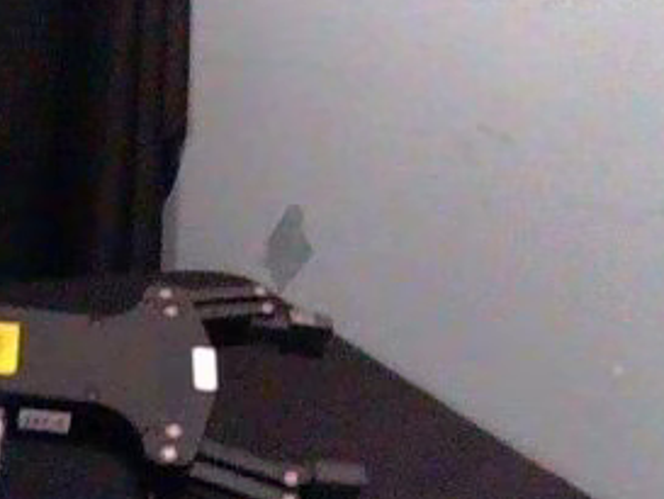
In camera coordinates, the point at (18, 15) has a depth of 35.4 in.
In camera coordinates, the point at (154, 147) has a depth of 37.8 in.
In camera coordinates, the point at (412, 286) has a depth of 27.6 in.
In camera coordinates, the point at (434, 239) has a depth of 26.7 in.
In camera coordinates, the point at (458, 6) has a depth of 25.3 in.
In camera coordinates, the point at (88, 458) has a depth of 20.8 in.
